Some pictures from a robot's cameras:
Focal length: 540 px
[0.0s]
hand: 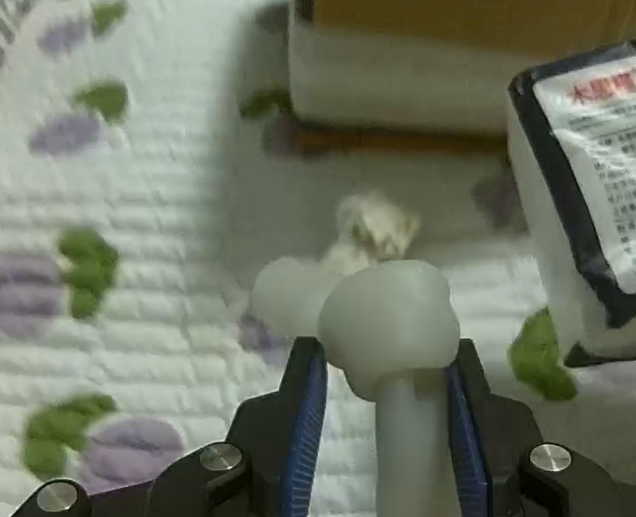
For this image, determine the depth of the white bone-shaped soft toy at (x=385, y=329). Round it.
~11 centimetres

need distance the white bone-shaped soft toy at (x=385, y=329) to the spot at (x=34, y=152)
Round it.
~25 centimetres

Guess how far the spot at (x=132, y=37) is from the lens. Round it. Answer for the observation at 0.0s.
~32 centimetres

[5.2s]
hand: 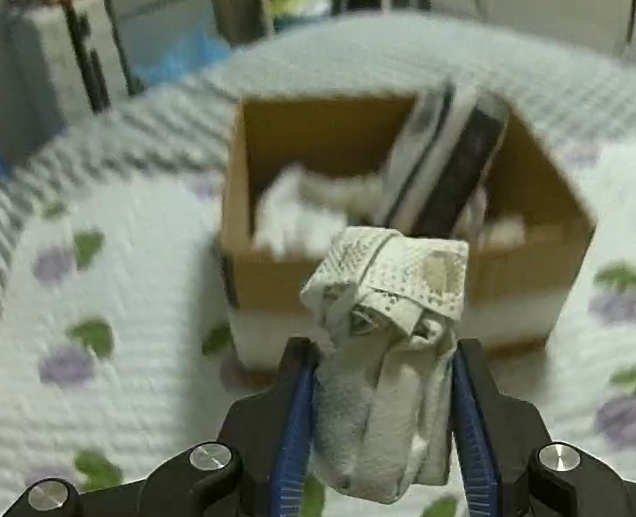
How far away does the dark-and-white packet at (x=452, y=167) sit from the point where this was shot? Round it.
~34 centimetres

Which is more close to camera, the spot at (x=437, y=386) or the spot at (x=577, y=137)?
The spot at (x=437, y=386)

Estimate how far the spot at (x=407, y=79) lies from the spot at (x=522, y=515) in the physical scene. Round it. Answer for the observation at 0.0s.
~20 centimetres

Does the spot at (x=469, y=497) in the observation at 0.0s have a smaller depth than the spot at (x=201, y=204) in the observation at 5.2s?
Yes

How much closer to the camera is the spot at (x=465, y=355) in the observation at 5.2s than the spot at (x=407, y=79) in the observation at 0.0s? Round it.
12 centimetres

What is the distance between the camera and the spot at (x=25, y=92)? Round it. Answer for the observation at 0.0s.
~30 centimetres

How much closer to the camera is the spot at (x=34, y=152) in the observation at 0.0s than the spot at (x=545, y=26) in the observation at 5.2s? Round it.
198 centimetres

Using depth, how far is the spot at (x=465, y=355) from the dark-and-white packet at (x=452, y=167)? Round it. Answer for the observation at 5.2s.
~26 centimetres

